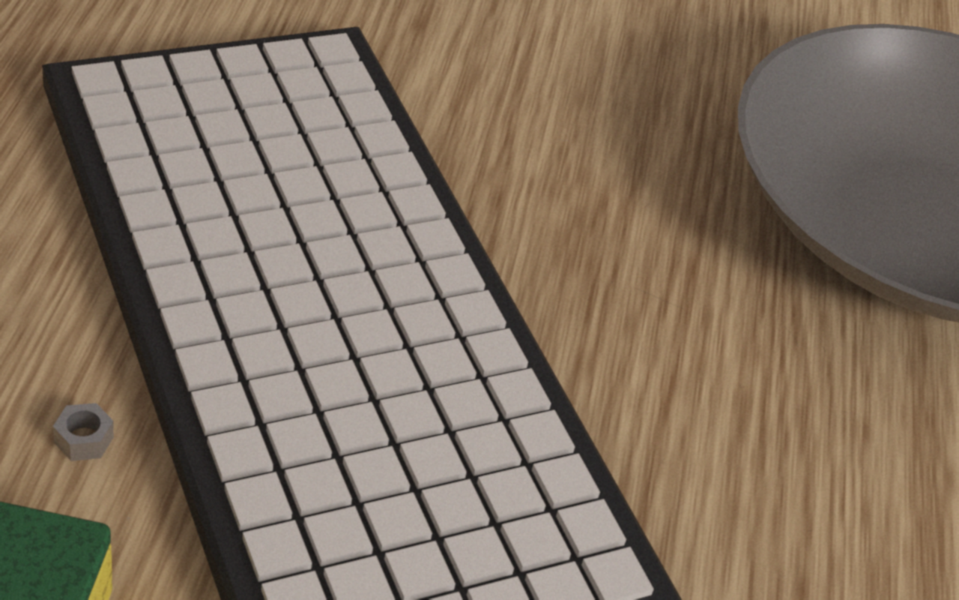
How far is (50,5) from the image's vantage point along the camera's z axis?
669 mm

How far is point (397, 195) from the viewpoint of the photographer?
0.591 metres

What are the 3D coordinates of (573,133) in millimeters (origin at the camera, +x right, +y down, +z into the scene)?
(38, -68, 659)

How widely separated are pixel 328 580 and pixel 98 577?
0.065 metres

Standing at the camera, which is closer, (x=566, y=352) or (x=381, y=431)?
(x=381, y=431)

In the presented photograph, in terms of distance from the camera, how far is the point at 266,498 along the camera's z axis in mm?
485

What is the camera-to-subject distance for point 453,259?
0.571 meters

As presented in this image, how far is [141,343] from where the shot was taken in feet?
1.731

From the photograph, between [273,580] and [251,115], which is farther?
[251,115]

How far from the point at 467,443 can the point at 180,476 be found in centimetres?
9.0

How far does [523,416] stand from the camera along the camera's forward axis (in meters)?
0.528

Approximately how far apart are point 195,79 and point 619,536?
254 mm

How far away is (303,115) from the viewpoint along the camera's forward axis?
0.615 meters

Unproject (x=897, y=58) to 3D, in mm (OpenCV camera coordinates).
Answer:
(177, -102, 684)

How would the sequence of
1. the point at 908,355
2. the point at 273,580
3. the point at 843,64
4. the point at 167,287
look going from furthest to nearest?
the point at 843,64 > the point at 908,355 > the point at 167,287 > the point at 273,580

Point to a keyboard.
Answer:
[333,336]

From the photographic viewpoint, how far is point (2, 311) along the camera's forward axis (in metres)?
0.546
